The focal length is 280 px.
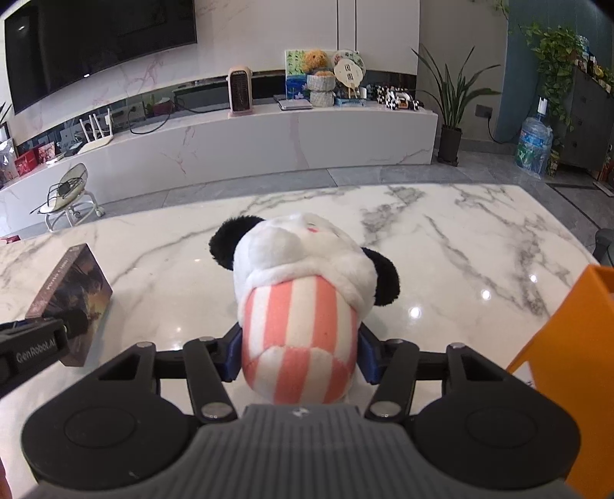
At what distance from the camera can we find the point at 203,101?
4.287ft

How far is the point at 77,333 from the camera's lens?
15.5 cm

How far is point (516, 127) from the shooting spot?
1.63 metres

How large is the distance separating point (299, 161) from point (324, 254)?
4.332 feet

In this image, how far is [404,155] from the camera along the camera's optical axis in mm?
1411

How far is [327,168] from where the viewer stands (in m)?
1.40

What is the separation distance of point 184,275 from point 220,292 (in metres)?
0.05

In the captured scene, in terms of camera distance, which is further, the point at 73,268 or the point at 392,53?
the point at 392,53

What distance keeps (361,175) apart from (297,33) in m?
0.83

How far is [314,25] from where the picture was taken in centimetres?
111.5

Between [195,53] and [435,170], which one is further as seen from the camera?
[435,170]

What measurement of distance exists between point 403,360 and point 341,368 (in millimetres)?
23

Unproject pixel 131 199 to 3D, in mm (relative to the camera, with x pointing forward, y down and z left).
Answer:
(1277, -307, 880)

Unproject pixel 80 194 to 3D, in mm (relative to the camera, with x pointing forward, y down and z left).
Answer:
(1022, -299, 1033)

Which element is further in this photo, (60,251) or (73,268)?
(60,251)

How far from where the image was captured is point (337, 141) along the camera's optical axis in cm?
130.6

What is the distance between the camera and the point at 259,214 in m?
0.33
